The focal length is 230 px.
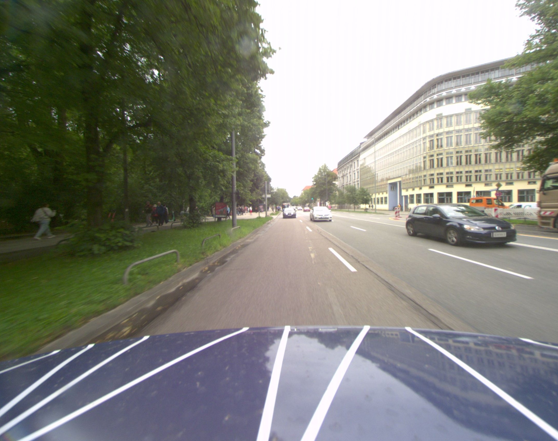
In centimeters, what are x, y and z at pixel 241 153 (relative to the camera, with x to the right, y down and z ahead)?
(-223, -407, 1415)

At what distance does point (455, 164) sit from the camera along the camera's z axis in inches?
1491

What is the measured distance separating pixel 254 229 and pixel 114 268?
9850mm

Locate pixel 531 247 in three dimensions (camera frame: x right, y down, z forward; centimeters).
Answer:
(921, 97, 827)

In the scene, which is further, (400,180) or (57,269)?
(400,180)

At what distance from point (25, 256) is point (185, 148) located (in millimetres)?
6626

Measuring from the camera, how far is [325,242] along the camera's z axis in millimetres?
10858

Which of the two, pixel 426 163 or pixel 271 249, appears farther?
pixel 426 163

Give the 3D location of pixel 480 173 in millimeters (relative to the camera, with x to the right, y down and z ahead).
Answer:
(32402, -7573, 36074)

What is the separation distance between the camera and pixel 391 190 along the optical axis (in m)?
57.4

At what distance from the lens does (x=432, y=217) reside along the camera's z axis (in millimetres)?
10218

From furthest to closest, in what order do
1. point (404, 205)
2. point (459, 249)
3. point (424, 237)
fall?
point (404, 205) > point (424, 237) > point (459, 249)

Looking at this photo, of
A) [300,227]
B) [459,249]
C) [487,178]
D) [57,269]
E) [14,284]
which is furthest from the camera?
[487,178]

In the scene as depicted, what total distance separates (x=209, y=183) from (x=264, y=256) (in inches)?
144

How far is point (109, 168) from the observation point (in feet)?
23.1

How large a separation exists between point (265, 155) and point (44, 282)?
1725cm

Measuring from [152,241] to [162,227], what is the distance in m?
8.06

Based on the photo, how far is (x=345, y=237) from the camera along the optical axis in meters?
12.0

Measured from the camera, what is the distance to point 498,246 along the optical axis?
27.1 ft

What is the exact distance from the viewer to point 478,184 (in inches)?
1438

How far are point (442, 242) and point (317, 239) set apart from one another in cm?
521

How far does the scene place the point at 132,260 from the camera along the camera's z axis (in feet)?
22.0

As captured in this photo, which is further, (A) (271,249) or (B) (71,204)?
(B) (71,204)
